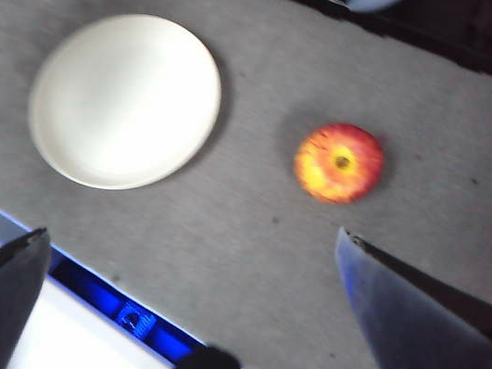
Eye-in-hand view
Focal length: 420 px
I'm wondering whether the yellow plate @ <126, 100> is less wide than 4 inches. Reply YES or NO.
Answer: NO.
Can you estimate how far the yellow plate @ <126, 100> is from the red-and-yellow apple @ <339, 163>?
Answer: That's roughly 23.9 centimetres.
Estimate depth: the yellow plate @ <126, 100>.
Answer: 46.2 centimetres from the camera.
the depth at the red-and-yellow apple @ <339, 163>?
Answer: The depth is 35.1 centimetres.
